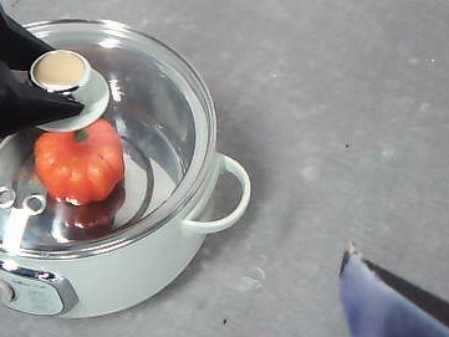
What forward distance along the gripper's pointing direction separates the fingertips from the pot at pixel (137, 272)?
Approximately 0.254 m.

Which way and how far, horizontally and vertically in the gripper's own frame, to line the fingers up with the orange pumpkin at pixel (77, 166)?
Left 0.056 m, down 0.102 m.

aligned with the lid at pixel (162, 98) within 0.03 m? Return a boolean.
False

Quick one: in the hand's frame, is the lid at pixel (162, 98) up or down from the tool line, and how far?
Down 0.065 m.

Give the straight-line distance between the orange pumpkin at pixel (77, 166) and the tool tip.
Approximately 0.335 m.

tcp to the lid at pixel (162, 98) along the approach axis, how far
Approximately 0.389 m.

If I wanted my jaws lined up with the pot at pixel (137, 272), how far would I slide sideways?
Left 0.006 m.

